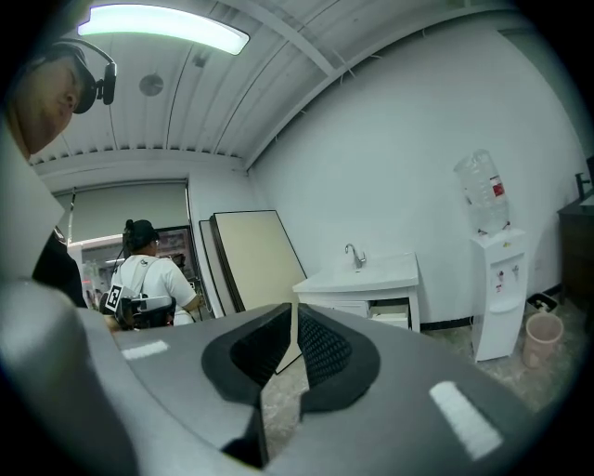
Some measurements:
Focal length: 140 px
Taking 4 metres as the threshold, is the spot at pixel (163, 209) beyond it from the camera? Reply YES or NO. NO
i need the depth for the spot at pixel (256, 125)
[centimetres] The depth is 173.2 centimetres.
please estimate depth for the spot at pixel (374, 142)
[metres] 1.095 metres from the camera.
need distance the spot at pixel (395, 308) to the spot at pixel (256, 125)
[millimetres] About 2610 millimetres, straight-line.
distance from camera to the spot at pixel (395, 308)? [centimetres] I'd say 71.5 centimetres.
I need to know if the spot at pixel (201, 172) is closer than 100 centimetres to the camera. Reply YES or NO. NO
